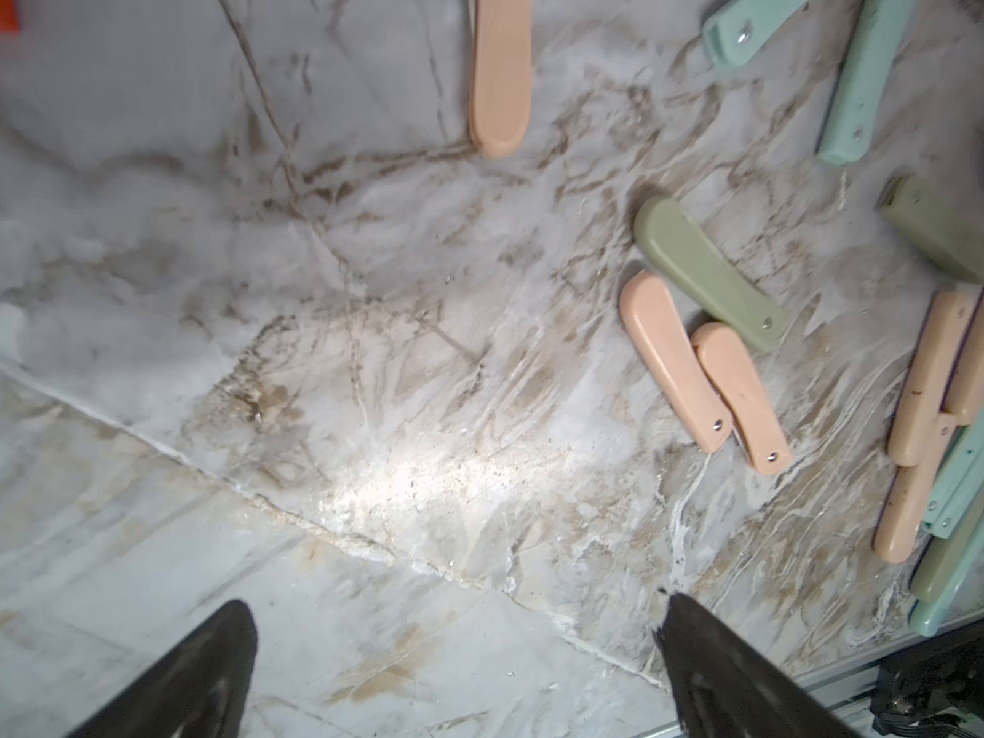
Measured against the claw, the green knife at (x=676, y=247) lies right.
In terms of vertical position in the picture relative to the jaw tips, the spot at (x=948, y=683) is further down.
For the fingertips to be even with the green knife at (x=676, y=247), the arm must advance 12cm.
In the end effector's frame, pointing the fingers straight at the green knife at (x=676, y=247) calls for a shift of 9cm to the right and 6cm up.
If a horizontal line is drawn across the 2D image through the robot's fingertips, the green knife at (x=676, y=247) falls above it.
